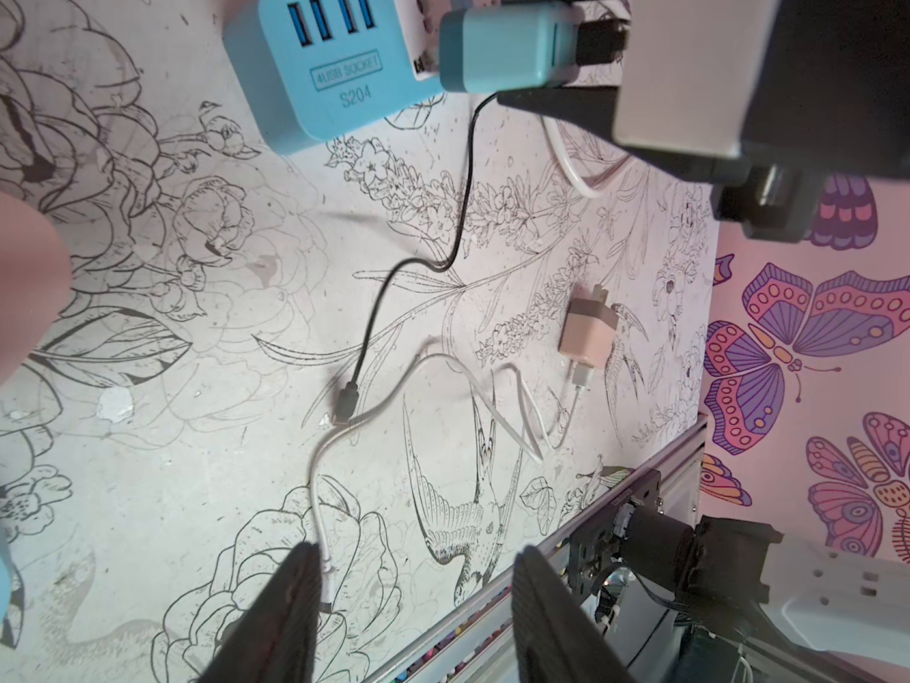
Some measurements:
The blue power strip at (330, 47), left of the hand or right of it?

left

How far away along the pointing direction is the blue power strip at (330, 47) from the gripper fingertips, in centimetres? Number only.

12

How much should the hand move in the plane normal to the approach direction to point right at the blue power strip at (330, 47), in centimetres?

3 to the left; 10 up

